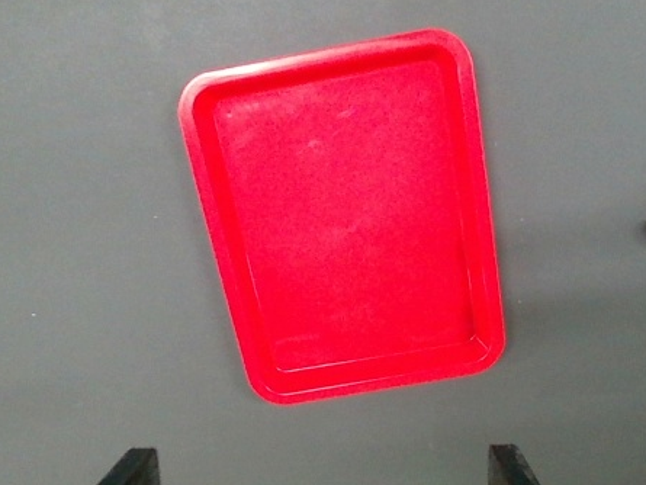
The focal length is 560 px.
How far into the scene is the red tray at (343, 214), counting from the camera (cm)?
The depth is 55.8 centimetres.
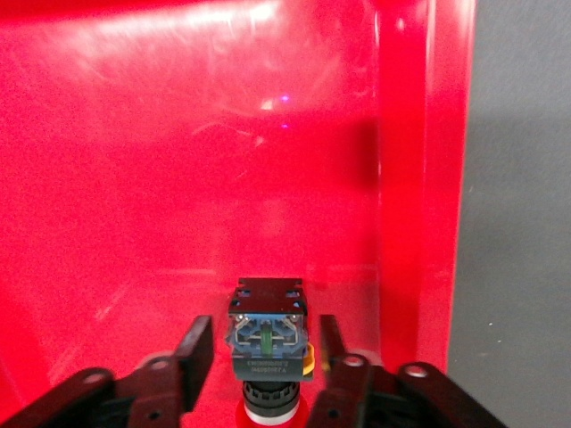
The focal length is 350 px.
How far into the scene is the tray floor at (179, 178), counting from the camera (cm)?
The depth is 15.8 centimetres.
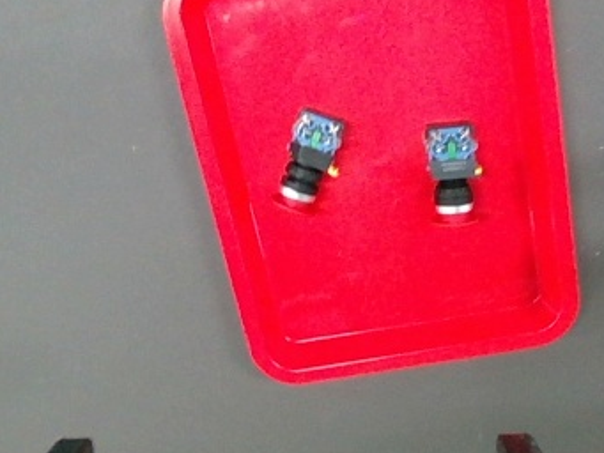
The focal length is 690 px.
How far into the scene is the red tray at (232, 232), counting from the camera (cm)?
The depth is 53.5 centimetres.
